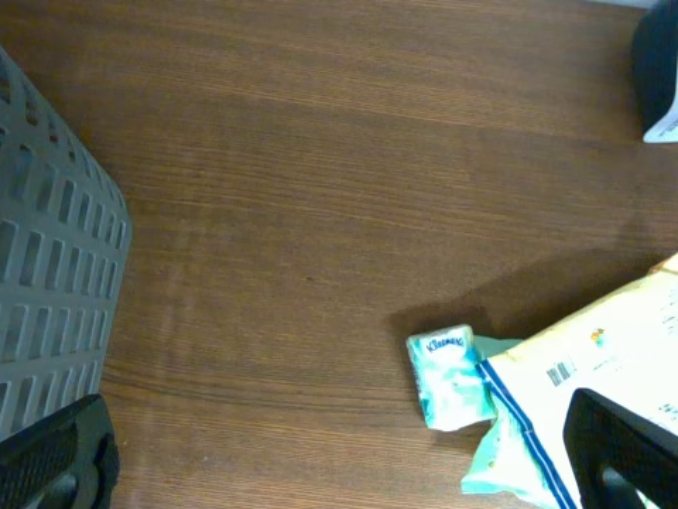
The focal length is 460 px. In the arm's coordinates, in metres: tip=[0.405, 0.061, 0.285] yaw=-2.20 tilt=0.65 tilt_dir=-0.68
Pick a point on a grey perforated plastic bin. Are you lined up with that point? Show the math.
Grey perforated plastic bin: at (9, 219)
Where the gripper would land, going straight down: (325, 362)
Gap right in the image ~ -0.147 m
Gap up in the image ~ 0.069 m
Image right, in the arm's axes = (cos(yaw), sin(yaw)) = (cos(-2.20), sin(-2.20)) = (-0.589, -0.808)
Image up, in the arm's axes = (-sin(yaw), cos(yaw)) = (0.808, -0.589)
Move = gap right * image right + gap up * image up = -0.147 * (-0.589, -0.808) + 0.069 * (0.808, -0.589) = (0.142, 0.078) m
Target = tip + move = (0.405, 0.061) + (0.142, 0.078) = (0.547, 0.139) m
Length of the move = sqrt(0.142**2 + 0.078**2) = 0.162 m
Lined up (within 0.02 m)? 0.162 >= 0.02, so no
